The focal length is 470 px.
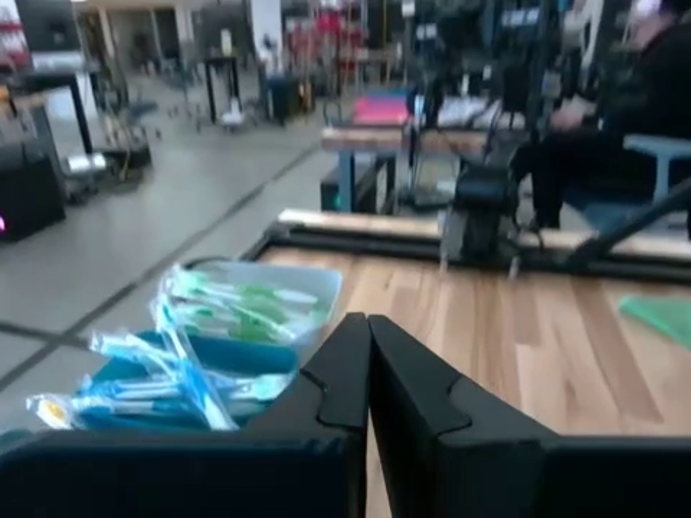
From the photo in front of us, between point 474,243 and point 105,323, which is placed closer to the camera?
point 474,243

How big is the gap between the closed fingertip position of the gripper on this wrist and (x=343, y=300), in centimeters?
57.7

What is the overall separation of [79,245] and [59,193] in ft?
2.23

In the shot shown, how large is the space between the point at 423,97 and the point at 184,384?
139.1cm

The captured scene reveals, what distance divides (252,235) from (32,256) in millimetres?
1390

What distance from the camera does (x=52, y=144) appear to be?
3.47 meters

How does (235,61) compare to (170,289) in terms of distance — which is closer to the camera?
(170,289)

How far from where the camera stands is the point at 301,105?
5.81 m

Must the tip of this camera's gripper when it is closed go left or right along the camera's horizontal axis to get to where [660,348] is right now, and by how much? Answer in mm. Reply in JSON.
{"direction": "right", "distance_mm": 375}

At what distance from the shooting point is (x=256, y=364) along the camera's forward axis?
0.47 meters

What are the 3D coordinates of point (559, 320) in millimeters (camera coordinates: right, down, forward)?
(286, 82, 634)

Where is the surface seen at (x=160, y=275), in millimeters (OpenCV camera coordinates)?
(-1054, 95, 2602)

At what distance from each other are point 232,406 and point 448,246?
0.49 m

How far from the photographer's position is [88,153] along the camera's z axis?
4426 mm

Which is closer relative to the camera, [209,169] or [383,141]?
[383,141]

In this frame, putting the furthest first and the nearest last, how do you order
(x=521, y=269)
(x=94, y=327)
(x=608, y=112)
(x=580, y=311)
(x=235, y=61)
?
(x=235, y=61), (x=94, y=327), (x=608, y=112), (x=521, y=269), (x=580, y=311)

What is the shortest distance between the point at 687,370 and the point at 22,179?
3737 mm

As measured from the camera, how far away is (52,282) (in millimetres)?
2547

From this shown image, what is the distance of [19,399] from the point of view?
1.70m

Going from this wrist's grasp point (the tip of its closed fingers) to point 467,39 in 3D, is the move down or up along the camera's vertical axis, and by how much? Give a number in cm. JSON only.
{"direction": "up", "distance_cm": 29.9}

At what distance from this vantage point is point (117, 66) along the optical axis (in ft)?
16.57

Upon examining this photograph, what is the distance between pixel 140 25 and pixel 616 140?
5.21 m

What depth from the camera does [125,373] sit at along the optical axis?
43.4 cm

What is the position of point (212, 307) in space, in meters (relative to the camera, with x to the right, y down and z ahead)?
(-0.150, 0.054, 0.518)

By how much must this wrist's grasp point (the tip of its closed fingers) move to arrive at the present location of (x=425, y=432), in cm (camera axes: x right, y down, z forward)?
(0.6, 0.4, -4.6)

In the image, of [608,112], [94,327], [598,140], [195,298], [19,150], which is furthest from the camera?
[19,150]

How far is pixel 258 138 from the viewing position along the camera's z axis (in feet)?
18.04
